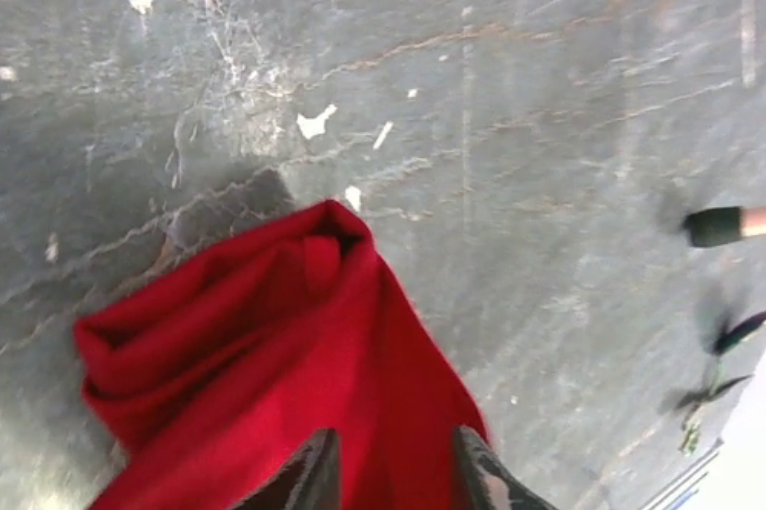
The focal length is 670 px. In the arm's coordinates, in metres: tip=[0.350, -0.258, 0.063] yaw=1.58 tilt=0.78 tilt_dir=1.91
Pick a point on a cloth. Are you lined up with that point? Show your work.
Cloth: pixel (269, 346)
Where the gripper would land if lowered vertically: (328, 390)
Gap right in the picture ≈ -0.011 m
Gap up in the picture ≈ 0.016 m
Picture right, in the arm's axes = (cos(yaw), sin(yaw)) = (cos(1.58), sin(1.58)) = (-0.009, 1.000)
Picture up, in the arm's axes = (-sin(yaw), cos(yaw)) = (-1.000, -0.009)
Move = gap right × picture right + gap up × picture up = -0.011 × (-0.009, 1.000) + 0.016 × (-1.000, -0.009) = (-0.016, -0.011) m
Target = tip + move = (0.350, -0.258) + (-0.016, -0.011) = (0.334, -0.269) m
Distance to move = √((-0.016)² + (-0.011)²) = 0.019 m
Lined up (within 0.02 m)? 0.019 < 0.02, so yes
